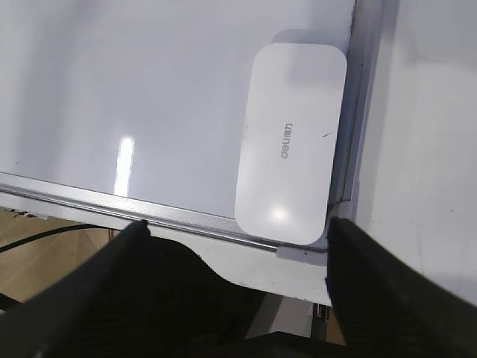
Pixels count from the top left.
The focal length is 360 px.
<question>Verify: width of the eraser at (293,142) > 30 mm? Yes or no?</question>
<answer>yes</answer>
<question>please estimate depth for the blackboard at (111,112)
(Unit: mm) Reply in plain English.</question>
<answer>The distance between the lens and the blackboard at (111,112) is 309 mm.</answer>
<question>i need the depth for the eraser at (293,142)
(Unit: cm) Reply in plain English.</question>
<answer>In camera coordinates, the eraser at (293,142) has a depth of 23.5 cm.</answer>
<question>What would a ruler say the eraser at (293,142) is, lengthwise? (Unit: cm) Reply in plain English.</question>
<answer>The object referred to as the eraser at (293,142) is roughly 13.1 cm long.</answer>
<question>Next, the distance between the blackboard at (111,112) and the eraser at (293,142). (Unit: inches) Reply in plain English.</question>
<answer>Straight-line distance, the blackboard at (111,112) to the eraser at (293,142): 6.4 in.</answer>
